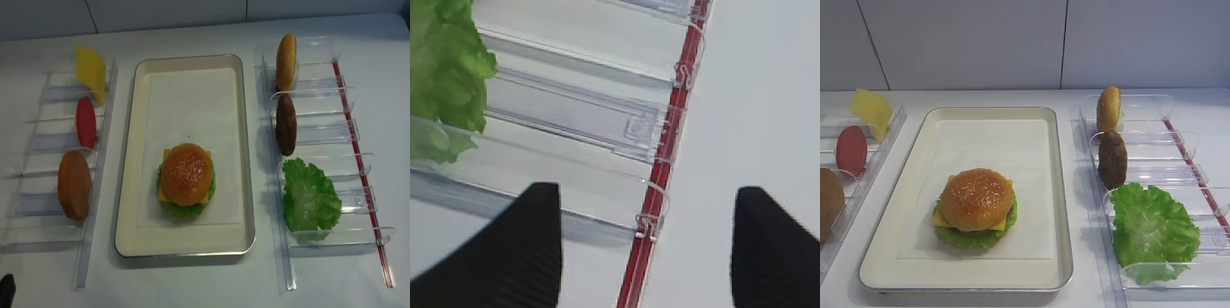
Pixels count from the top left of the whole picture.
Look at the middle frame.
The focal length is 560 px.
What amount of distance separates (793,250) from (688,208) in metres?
0.22

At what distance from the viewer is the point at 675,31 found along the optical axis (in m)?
0.38

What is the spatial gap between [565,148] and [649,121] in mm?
54

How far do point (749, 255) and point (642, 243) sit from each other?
0.646 feet

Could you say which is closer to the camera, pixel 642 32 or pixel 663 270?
pixel 663 270

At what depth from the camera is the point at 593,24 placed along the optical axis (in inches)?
14.80

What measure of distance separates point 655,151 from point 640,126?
1.9cm

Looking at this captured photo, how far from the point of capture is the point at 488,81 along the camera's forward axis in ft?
1.13

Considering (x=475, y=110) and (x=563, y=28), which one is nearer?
(x=475, y=110)

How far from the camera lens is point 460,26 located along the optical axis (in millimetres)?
253

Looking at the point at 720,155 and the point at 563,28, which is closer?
the point at 720,155

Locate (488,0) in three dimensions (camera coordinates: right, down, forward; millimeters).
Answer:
(-86, -104, 378)

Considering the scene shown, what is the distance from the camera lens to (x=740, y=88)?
0.36 meters

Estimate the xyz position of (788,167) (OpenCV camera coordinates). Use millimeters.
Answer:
(104, 8, 332)

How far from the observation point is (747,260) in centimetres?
10.7

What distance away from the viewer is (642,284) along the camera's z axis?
0.950 feet

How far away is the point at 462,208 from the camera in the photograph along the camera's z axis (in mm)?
302
